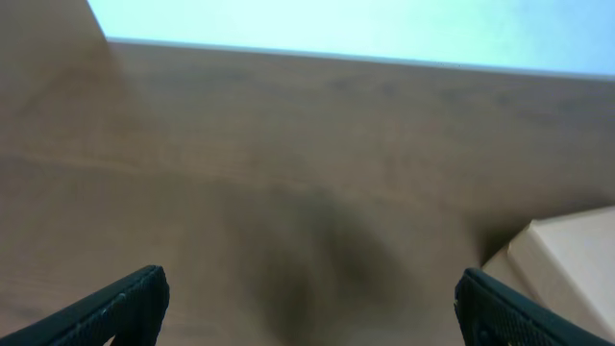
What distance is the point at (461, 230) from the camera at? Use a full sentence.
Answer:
Seen from the camera, the point at (461, 230) lies at a depth of 37.8 cm.
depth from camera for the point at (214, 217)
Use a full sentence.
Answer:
The range from the camera to the point at (214, 217) is 39.1 cm.
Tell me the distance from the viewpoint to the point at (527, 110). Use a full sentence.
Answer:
The point at (527, 110) lies at roughly 52.4 cm from the camera.
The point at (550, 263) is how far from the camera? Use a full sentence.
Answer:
In this image, the depth of the point at (550, 263) is roughly 24.8 cm.
